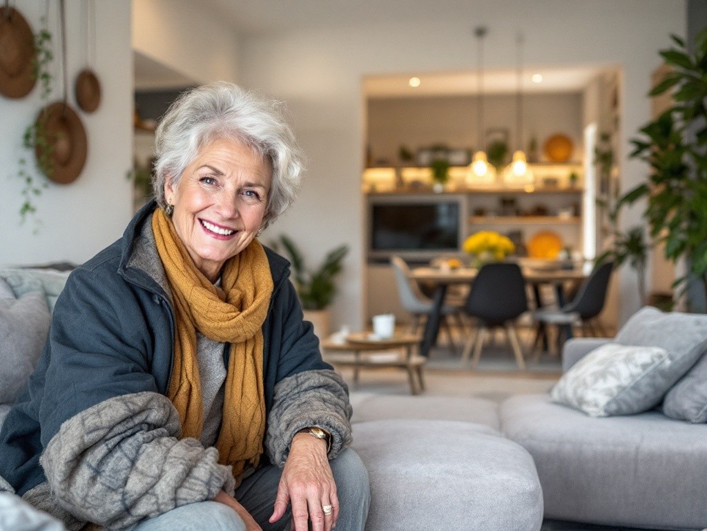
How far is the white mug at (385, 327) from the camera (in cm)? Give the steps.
Edge pixels: (383, 314), (383, 338)
Physical size ~ 15.9 cm
Size in the image = 338 - 314 = 24 px
Focal length ~ 720 px
Depth = focal length * physical size / size in the image = 720 * 15.9 / 24 = 477.0 cm
